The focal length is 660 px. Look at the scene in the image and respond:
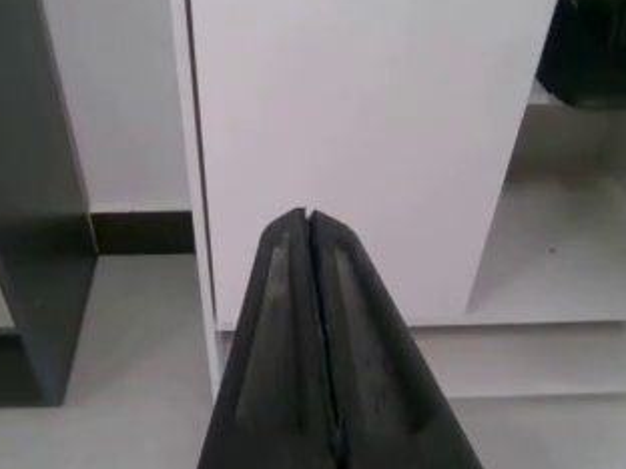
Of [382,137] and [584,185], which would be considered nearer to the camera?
[382,137]

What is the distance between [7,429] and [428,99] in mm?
520

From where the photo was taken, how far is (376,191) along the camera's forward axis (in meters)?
0.508

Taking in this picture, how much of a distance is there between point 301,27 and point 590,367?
49.4 centimetres

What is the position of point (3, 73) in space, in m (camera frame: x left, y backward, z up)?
(0.264, -0.539, 0.137)

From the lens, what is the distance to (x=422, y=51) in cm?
43.7

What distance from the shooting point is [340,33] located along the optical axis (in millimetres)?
423

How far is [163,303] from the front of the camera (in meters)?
0.770

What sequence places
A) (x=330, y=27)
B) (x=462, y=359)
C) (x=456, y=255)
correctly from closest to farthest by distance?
(x=330, y=27) → (x=456, y=255) → (x=462, y=359)

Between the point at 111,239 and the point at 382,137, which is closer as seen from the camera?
the point at 382,137

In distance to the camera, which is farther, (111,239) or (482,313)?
(111,239)

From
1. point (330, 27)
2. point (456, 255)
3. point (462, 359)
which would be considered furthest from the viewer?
point (462, 359)

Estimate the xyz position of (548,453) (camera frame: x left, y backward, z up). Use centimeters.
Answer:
(-23.4, -66.2, -22.0)

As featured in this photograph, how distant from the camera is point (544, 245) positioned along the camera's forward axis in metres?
0.679

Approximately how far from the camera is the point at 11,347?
67.6 centimetres

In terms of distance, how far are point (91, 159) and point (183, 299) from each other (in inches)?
7.82

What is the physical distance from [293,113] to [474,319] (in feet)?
0.906

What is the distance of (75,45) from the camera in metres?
0.665

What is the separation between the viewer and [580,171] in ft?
2.510

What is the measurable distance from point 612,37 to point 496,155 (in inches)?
6.32

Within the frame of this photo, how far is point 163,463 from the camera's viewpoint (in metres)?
0.623

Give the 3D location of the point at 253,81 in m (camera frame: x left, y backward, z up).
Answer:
(0.040, -0.440, 0.102)

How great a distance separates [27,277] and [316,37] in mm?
348
